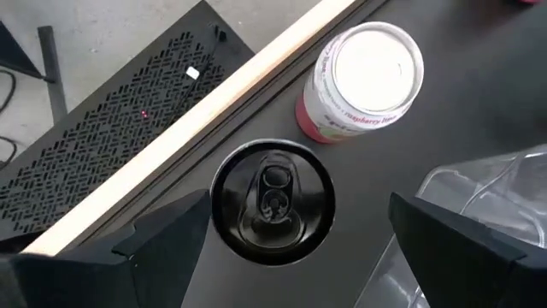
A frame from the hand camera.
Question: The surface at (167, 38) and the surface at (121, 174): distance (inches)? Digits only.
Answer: 15.1

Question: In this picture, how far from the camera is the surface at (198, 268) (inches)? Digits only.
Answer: 10.3

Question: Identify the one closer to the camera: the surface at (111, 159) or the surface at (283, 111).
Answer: surface at (283, 111)

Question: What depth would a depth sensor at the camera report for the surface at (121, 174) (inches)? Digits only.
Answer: 9.9

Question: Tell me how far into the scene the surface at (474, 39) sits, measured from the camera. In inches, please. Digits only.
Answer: 11.3

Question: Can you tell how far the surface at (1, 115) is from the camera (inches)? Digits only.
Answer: 41.3

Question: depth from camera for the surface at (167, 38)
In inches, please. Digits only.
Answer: 21.2

